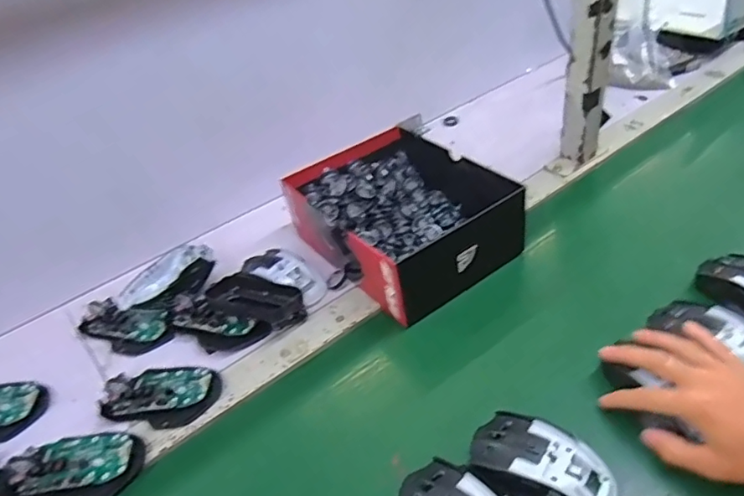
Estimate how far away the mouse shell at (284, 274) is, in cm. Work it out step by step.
Edges: (251, 256), (324, 297)
Physical span ~ 9.7 cm
Span in pixels = sqrt((324 - 251)**2 + (297 - 256)**2) = 84 px
Focal length ~ 540 px
Distance from the camera = focal length * physical span / span in pixels = 540 * 9.7 / 84 = 62.4 cm
